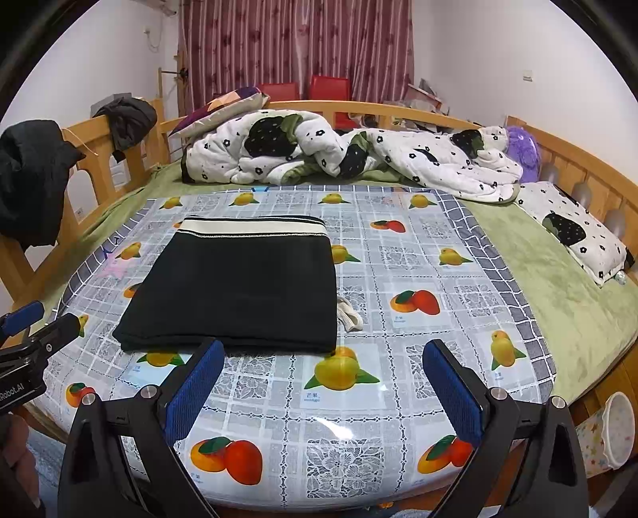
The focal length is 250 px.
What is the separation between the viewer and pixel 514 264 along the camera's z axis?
1.476 feet

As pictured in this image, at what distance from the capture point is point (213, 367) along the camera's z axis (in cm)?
9.5

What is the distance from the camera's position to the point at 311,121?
2.157 ft

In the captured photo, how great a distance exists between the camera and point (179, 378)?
7.2cm

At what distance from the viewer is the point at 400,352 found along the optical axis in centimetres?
29.7

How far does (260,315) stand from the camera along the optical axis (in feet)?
0.990

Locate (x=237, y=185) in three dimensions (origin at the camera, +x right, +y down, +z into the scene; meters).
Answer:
(-0.286, -0.285, 0.745)

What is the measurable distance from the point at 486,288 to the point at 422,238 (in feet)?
0.618

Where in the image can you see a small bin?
(614, 430)

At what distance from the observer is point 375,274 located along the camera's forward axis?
420 mm

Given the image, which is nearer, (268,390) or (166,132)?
(268,390)

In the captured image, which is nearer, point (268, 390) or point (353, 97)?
point (268, 390)

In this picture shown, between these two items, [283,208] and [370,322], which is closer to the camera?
[370,322]

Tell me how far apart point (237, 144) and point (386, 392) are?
788 mm

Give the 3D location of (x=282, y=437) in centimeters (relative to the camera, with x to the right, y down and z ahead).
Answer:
(-4.2, 17.2, 21.1)

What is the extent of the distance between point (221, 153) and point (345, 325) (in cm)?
70.0

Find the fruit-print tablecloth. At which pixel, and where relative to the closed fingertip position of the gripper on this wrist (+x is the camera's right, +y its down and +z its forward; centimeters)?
[399,279], offset (12.9, -2.3, 28.1)

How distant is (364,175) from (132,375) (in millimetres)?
821

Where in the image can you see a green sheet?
(578, 303)

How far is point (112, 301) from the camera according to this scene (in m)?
0.342
